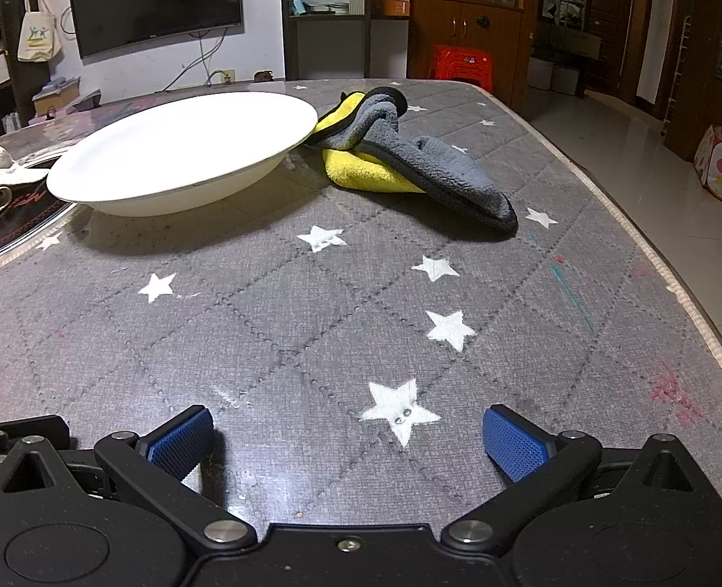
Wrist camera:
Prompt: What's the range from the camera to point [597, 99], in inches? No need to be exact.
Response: Roughly 139 inches.

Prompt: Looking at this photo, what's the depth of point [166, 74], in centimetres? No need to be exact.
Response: Roughly 201 centimetres.

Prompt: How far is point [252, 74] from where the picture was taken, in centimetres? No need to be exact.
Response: Roughly 205 centimetres.

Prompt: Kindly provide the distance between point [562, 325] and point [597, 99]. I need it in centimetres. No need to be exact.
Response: Roughly 461 centimetres.

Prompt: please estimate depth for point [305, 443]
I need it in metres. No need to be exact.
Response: Roughly 0.15 metres.

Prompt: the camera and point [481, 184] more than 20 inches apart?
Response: No.

